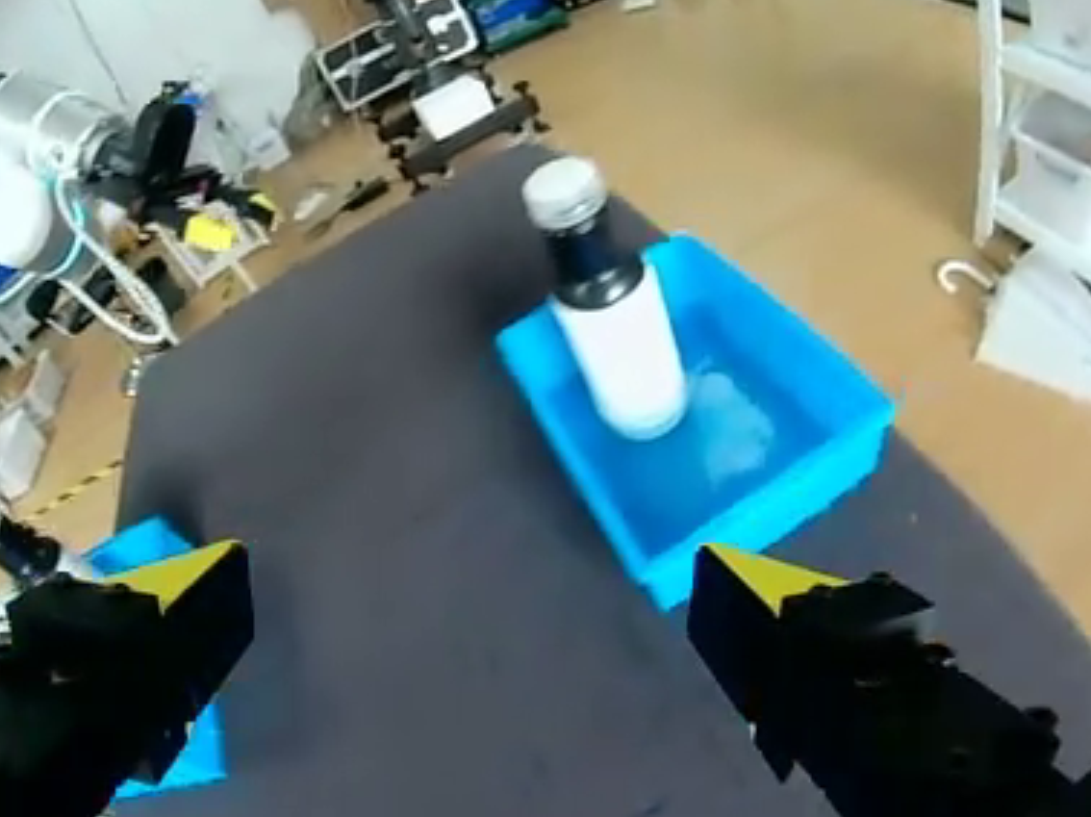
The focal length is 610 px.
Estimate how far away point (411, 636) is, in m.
0.380
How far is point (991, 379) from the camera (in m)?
0.998
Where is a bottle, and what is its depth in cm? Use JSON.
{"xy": [610, 301], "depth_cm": 33.6}
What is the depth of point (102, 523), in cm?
186.8
